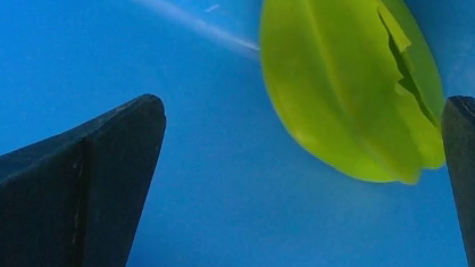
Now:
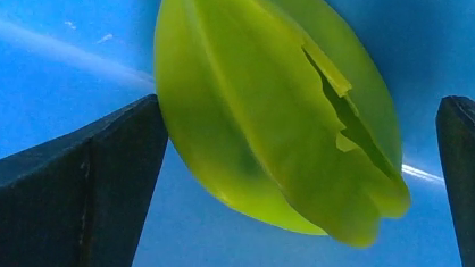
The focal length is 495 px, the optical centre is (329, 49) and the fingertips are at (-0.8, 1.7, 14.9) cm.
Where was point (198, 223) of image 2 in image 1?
[273, 156]
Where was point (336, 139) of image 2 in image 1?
[395, 85]
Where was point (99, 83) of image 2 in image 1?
[208, 45]
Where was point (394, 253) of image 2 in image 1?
[431, 201]
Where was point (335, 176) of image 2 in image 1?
[390, 119]
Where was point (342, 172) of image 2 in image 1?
[395, 117]
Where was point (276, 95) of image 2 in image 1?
[353, 46]
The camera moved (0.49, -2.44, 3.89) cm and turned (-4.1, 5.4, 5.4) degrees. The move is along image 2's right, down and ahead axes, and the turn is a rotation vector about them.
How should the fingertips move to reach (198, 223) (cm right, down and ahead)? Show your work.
Same point in image 1: (273, 156)
Lens distortion: small
Corrected for the turn = (273, 156) rotated by (4.1, -5.4, -5.4) degrees = (235, 128)
Shift in y = 128 - 223 = -95 px
Pixels from centre = 128 - 49 = 79 px
Depth = (focal length * move down - pixels from centre * move ahead) / shift = (495 * (-2.44) - 79 * 3.89) / (-95) = (-1207.8 - 307.31) / (-95) = -1515.11 / (-95) = 15.9 cm
Right of the camera = (x - centre x) * depth / focal length = (198 - 329) * 15.9 / 495 = -4.2 cm
Down from the camera = (y - centre y) * depth / focal length = (223 - 49) * 15.9 / 495 = 5.6 cm
From the fingertips = (right, down, depth) - fingertips = (-4.2, 5.6, 15.9) - (-0.8, 1.7, 14.9) = (-3.4, 3.9, 1.0) cm
Between the fingers? no
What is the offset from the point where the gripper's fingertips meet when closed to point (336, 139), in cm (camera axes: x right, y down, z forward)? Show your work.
Same point in image 1: (395, 85)
Lens distortion: small
Corrected for the turn = (395, 85) rotated by (4.1, -5.4, -5.4) degrees = (349, 45)
Shift in y = 45 - 139 = -94 px
Pixels from centre = 45 - 49 = -4 px
Depth = (focal length * move down - pixels from centre * move ahead) / shift = (495 * (-2.44) - (-4) * 3.89) / (-94) = (-1207.8 - (-15.56)) / (-94) = -1192.24 / (-94) = 12.7 cm
Right of the camera = (x - centre x) * depth / focal length = (336 - 329) * 12.7 / 495 = 0.2 cm
Down from the camera = (y - centre y) * depth / focal length = (139 - 49) * 12.7 / 495 = 2.3 cm
From the fingertips = (right, down, depth) - fingertips = (0.2, 2.3, 12.7) - (-0.8, 1.7, 14.9) = (1.0, 0.6, -2.2) cm
Between the fingers? maybe
